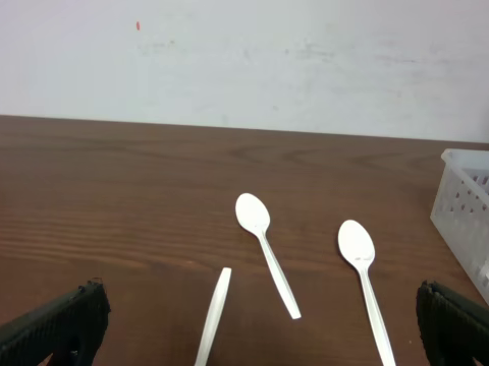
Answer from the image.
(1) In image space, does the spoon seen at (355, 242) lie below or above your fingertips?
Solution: The spoon seen at (355, 242) appears above the fingertips in the photo.
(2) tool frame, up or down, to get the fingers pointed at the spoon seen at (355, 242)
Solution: You'd move down.
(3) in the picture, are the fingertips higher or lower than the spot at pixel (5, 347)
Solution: The fingertips are higher in the picture.
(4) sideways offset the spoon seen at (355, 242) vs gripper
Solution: I'd say 10 cm to the right.
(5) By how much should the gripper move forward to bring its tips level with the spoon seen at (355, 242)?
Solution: 22 cm along the approach axis.
